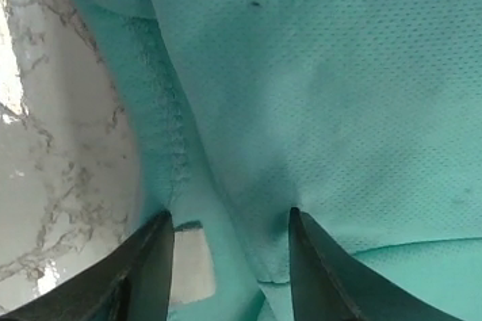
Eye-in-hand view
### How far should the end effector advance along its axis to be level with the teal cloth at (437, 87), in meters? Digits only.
0.020

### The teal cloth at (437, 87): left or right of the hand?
right

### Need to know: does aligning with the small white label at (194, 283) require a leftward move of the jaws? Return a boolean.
True

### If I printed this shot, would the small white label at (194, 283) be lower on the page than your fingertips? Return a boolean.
True

